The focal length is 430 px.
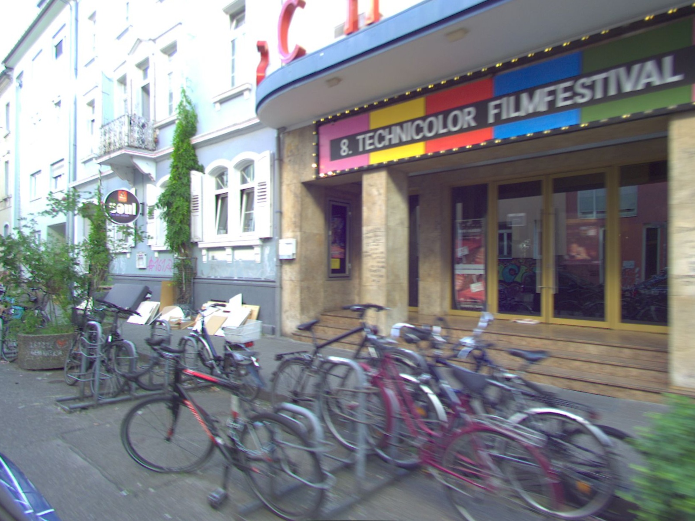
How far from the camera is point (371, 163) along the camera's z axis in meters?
7.08

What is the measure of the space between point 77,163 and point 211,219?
9.84 metres

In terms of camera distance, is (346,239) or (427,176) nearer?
(427,176)

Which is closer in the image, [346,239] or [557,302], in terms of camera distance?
[557,302]

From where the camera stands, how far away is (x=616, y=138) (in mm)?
5928

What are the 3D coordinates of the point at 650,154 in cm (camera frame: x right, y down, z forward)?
(432, -147, 612)

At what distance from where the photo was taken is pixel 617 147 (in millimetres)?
6236

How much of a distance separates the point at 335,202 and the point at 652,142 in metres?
5.49

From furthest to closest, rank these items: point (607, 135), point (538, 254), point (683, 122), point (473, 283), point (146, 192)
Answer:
point (146, 192)
point (473, 283)
point (538, 254)
point (607, 135)
point (683, 122)

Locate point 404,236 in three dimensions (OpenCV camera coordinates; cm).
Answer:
(95, -38, 722)

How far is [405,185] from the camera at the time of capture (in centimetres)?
730

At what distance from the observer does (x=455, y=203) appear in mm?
8430

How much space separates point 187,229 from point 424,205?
5892 mm

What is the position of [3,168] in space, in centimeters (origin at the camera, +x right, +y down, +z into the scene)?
(-1989, -517, 2534)

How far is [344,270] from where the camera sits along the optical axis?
9.37 metres

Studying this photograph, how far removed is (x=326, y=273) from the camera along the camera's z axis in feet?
29.2

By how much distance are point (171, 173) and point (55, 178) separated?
1229 cm

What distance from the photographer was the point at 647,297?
7972 millimetres

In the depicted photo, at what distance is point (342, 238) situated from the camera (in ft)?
31.0

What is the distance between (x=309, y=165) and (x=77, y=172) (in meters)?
13.4

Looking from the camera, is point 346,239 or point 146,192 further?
point 146,192

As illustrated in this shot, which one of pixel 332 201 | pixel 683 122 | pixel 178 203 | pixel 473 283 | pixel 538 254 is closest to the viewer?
pixel 683 122

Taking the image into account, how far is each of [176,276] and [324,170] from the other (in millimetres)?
5242
